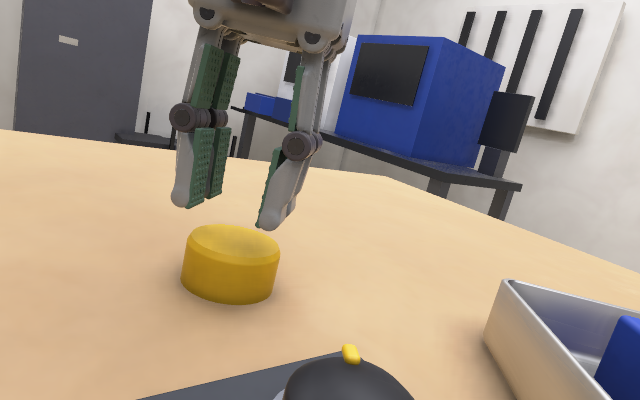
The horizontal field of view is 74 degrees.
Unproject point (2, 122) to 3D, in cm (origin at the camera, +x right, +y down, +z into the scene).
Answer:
(-203.6, -49.7, 271.3)

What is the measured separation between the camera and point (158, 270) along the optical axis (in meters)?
0.271

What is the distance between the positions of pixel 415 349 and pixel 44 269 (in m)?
0.219

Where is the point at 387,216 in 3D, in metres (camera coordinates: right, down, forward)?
(0.093, 0.023, 0.584)

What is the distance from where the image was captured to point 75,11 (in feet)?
8.026

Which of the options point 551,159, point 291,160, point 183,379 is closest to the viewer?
point 183,379

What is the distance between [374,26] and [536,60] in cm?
181.8

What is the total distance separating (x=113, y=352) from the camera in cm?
18.7

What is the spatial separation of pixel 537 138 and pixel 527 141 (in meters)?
0.070

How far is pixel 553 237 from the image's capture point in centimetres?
282.7

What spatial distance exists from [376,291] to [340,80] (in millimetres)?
2610

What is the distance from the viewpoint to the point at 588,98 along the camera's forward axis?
2.619 meters

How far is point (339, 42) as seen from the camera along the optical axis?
229mm

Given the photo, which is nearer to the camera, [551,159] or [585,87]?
[585,87]

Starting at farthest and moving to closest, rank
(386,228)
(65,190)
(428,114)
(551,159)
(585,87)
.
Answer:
(551,159)
(585,87)
(428,114)
(386,228)
(65,190)

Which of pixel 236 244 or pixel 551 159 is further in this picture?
pixel 551 159

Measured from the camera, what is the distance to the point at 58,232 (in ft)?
0.953

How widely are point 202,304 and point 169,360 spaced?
5.5cm

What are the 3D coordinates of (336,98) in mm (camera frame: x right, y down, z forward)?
(110, -675, 2812)

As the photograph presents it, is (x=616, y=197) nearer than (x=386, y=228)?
No

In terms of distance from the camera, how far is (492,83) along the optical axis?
2.471 m

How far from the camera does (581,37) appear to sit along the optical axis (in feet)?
8.729

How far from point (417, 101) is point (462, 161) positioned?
21.55 inches
